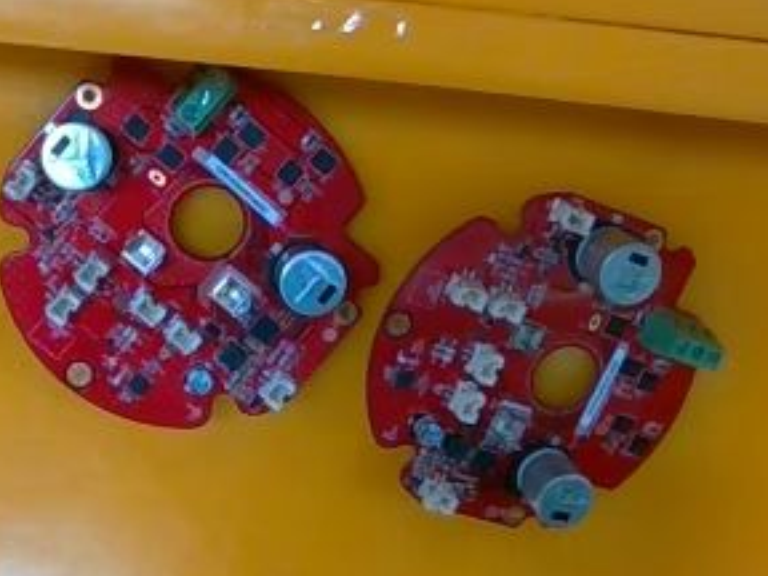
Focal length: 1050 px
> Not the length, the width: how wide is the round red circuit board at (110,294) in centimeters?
I'd say 9.0cm.
